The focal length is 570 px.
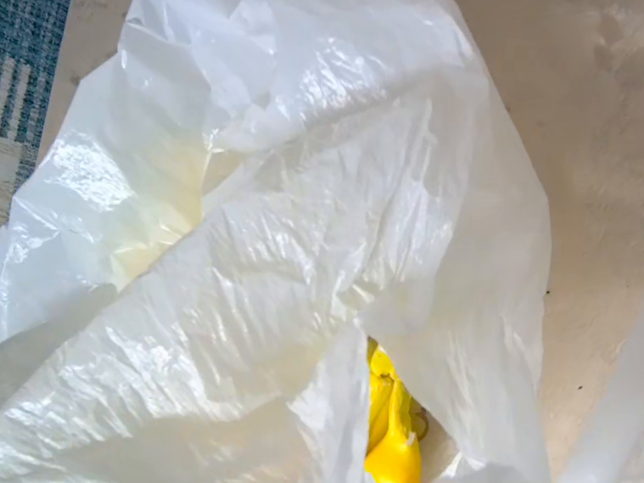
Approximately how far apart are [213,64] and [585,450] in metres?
0.234

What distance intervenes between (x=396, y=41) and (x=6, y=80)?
544mm

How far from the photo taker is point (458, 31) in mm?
224

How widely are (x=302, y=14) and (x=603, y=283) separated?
6.70 inches

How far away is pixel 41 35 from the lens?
0.690m

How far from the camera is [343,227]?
0.631 feet

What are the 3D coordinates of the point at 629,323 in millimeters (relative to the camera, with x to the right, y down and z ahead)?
(141, 34, 238)

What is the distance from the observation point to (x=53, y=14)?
693 mm

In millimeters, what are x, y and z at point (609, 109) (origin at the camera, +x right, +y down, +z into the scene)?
(139, -62, 263)

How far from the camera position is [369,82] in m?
0.231

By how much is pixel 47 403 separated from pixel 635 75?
0.267 meters

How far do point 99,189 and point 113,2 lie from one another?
1.025 ft

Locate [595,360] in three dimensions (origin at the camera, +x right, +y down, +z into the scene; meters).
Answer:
(0.128, 0.051, 0.245)

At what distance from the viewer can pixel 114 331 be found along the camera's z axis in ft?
0.666

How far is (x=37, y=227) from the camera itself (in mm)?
348

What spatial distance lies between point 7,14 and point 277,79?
0.492 metres

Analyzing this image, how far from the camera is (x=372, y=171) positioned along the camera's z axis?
19.5 centimetres

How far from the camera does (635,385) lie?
0.142 m
